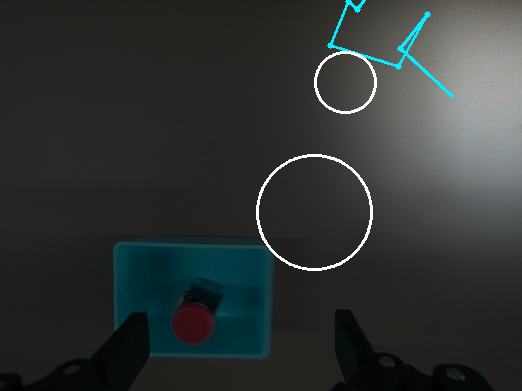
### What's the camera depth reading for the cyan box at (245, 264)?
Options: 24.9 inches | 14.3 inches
14.3 inches

